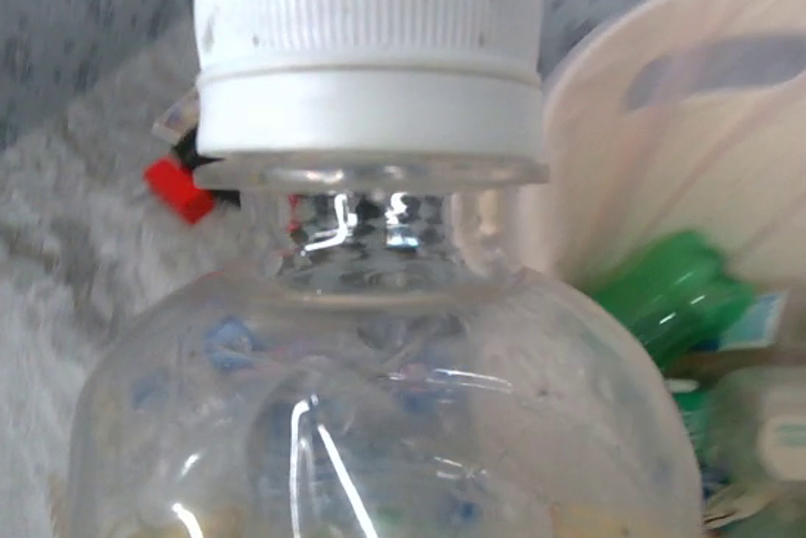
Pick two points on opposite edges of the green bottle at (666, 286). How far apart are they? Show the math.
Physical size ≈ 6.5 cm
Edge pixels: (638, 253), (710, 338)
Size in the image = √((710 - 638)² + (338 - 253)²) = 111 px
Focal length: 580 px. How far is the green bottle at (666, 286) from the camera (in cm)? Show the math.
Distance from the camera = focal length · physical size / size in the image = 580 · 6.5 / 111 = 34.0 cm
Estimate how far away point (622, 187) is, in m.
0.29
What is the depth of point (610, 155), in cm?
26.1
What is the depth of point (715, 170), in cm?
29.7
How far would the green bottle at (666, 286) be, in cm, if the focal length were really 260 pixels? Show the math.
Distance from the camera = focal length · physical size / size in the image = 260 · 6.5 / 111 = 15.2 cm
